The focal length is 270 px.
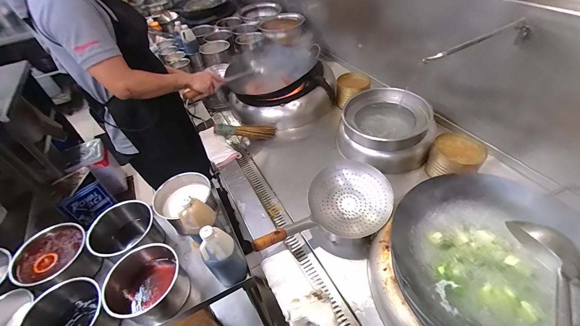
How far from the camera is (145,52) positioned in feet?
2.943

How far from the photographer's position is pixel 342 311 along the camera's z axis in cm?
73.4

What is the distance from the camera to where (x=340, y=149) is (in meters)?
1.121

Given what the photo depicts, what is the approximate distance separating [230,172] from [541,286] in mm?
902

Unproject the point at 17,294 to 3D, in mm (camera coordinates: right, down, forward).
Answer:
(-668, 324, 666)

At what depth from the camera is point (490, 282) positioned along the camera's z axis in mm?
587

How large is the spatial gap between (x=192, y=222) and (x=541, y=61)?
106.0 centimetres

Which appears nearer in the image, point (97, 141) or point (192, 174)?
point (192, 174)

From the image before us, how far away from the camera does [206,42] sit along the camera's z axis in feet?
5.202

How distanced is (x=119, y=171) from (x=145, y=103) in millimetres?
1305

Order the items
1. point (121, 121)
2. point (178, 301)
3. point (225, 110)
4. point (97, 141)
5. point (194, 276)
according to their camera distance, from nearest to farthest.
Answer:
point (178, 301)
point (194, 276)
point (121, 121)
point (225, 110)
point (97, 141)

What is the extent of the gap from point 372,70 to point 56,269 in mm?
1407

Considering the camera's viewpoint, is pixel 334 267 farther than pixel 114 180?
No

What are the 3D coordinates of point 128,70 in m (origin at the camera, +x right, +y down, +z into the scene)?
(-0.476, -0.274, 0.801)

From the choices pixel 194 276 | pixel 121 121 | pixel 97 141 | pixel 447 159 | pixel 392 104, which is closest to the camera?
pixel 194 276

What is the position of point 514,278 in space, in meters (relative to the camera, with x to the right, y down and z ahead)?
(0.484, 0.250, 0.586)

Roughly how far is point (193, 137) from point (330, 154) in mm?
559

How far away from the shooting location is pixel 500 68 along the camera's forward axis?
0.855 m

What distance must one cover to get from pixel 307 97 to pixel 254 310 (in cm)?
94.3

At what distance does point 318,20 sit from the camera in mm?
1402

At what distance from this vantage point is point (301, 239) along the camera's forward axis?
33.88 inches

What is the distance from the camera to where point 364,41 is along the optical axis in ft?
4.310
